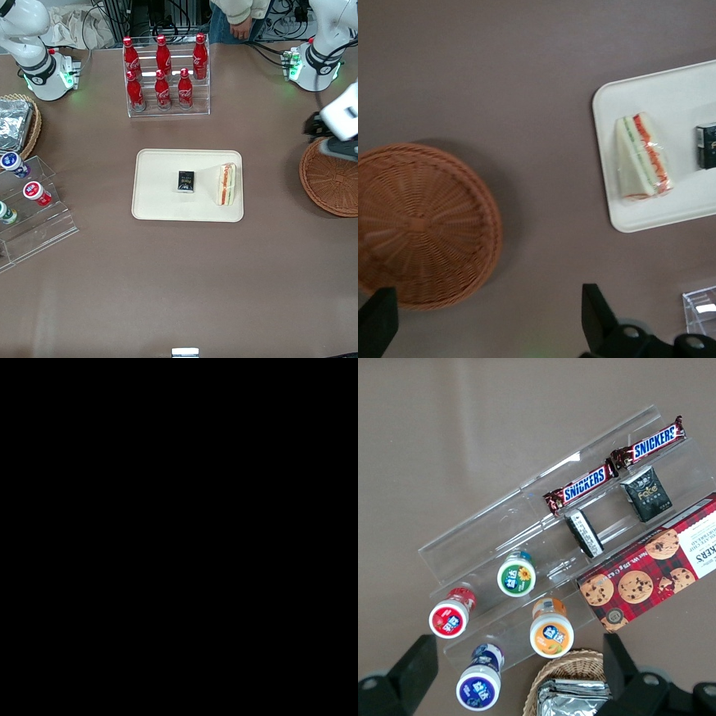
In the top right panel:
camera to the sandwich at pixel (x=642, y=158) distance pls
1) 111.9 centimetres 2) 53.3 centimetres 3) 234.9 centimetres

2

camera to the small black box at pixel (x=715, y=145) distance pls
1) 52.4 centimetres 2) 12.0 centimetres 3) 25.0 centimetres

1

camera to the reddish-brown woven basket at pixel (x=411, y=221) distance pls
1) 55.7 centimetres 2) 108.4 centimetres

1

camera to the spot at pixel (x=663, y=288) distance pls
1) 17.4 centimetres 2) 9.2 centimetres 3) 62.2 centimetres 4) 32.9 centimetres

3

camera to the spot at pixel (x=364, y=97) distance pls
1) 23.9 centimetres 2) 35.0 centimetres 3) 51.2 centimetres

3

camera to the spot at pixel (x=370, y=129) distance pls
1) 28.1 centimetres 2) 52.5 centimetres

2

